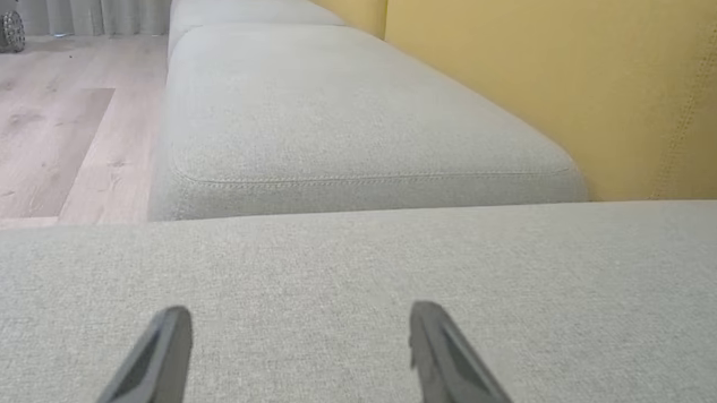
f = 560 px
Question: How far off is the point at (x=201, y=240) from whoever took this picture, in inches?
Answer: Maybe 16.5 inches.

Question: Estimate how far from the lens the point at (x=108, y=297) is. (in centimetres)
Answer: It's 33.2 centimetres away.

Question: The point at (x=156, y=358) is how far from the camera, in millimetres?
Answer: 85 millimetres.

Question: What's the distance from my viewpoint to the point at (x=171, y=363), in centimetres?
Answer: Maybe 8.6 centimetres.

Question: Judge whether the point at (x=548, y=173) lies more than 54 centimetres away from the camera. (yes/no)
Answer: Yes.

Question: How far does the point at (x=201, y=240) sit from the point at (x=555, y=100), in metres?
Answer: roughly 0.668 metres

